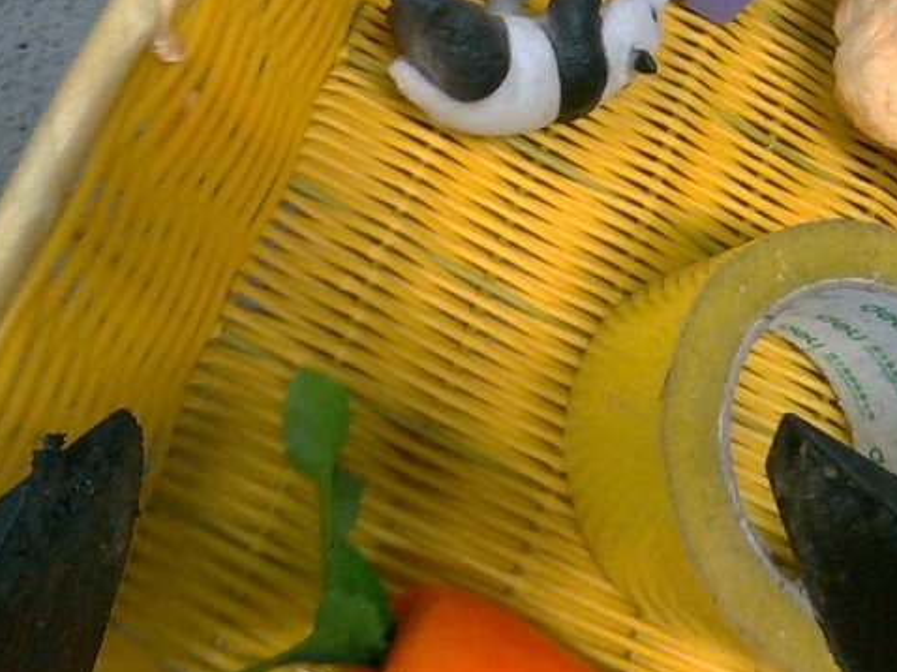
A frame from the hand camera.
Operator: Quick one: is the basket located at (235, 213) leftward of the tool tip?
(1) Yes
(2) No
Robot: (1) Yes
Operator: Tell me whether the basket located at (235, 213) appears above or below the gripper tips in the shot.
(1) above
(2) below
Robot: (1) above
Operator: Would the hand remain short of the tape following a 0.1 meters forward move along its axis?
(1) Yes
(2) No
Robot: (2) No
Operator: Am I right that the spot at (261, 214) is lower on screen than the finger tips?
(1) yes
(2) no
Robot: (2) no
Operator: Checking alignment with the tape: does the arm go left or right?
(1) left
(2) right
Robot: (2) right
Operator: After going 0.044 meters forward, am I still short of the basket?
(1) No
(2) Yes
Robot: (2) Yes
